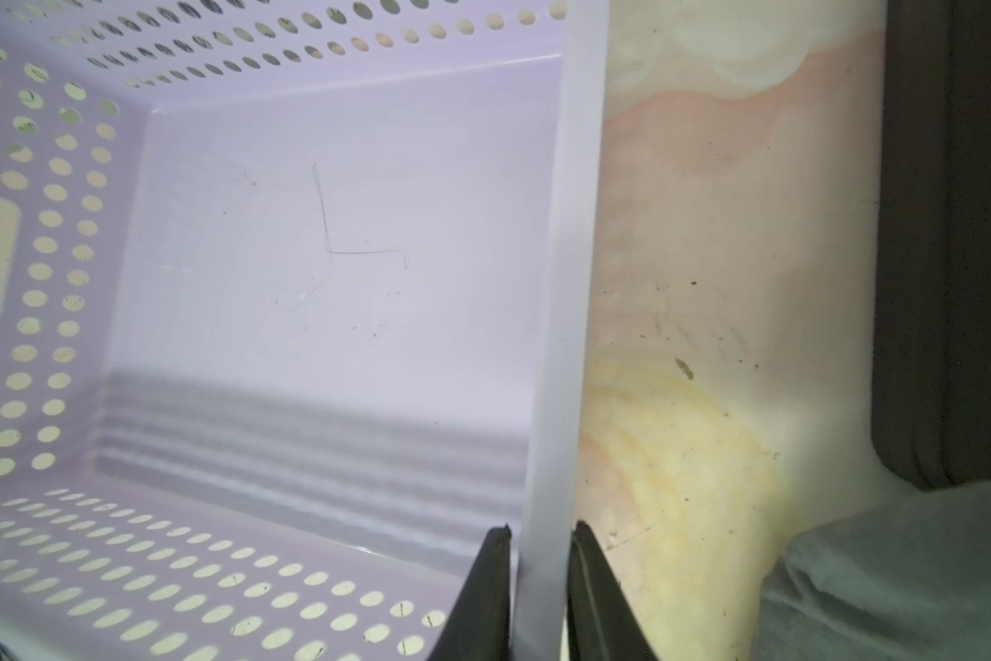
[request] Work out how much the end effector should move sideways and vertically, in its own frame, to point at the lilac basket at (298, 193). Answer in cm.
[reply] left 13.1 and up 5.9
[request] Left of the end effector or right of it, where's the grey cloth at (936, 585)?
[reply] right
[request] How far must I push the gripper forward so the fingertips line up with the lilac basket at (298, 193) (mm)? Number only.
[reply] 153
